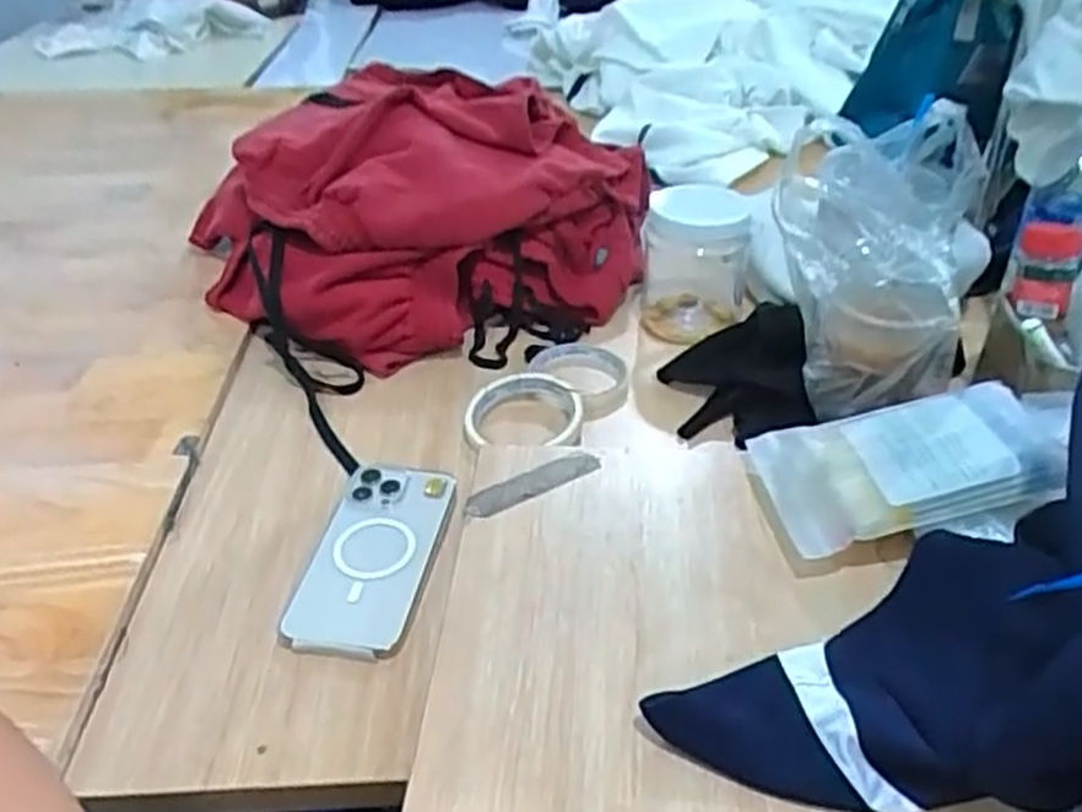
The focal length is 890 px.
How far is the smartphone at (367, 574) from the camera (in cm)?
59.8
